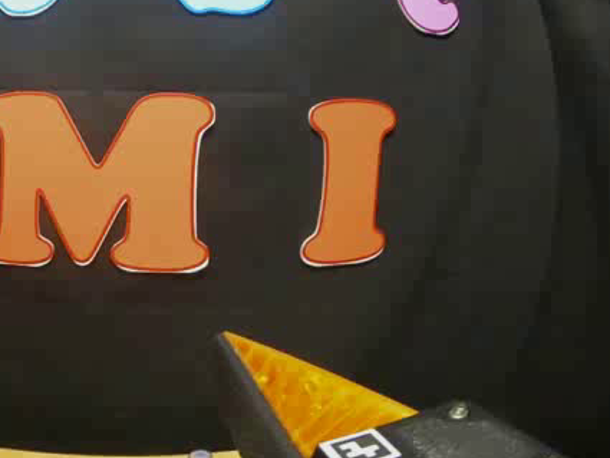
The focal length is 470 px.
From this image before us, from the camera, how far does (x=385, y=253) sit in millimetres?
808

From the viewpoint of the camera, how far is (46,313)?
65.3 cm

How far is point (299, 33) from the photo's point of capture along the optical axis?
2.271 ft

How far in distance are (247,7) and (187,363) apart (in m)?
0.660

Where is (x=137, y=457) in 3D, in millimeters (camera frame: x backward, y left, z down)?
(-679, 224, 452)

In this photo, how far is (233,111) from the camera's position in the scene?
2.231 ft

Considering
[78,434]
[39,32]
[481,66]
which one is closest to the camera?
[39,32]

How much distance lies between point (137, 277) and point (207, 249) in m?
0.118

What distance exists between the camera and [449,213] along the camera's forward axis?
836 mm

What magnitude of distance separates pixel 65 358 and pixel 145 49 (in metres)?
0.585

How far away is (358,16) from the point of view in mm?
718

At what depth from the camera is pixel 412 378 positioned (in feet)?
2.963

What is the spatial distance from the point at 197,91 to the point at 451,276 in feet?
1.959

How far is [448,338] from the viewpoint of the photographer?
0.906m

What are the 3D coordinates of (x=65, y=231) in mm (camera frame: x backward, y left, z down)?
(-635, 352, 12)

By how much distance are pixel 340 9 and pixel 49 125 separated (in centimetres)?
52.2

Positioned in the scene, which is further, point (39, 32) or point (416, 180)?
point (416, 180)

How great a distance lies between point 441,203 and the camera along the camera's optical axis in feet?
2.706

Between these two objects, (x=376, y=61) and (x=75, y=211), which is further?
(x=376, y=61)

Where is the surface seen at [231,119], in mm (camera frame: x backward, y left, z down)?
(-682, 106, -186)

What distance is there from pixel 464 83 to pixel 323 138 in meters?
0.311

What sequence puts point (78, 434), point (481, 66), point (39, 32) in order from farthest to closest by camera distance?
point (481, 66), point (78, 434), point (39, 32)

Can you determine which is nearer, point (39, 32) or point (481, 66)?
point (39, 32)
